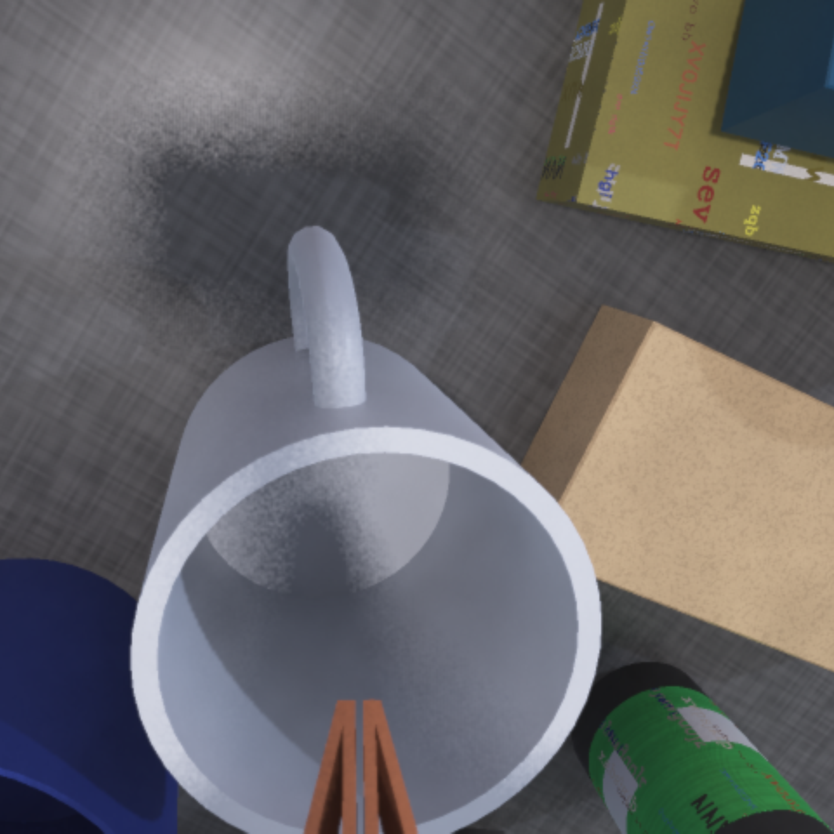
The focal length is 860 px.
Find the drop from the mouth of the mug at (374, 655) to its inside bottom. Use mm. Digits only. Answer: 98
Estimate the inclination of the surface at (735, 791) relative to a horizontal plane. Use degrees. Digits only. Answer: 90
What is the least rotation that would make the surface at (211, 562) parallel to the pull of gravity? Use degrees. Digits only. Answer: 1
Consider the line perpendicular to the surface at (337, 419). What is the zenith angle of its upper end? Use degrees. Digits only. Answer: 90
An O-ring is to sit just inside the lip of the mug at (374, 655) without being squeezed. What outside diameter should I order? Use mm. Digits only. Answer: 78
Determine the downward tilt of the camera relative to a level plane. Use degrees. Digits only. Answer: 71
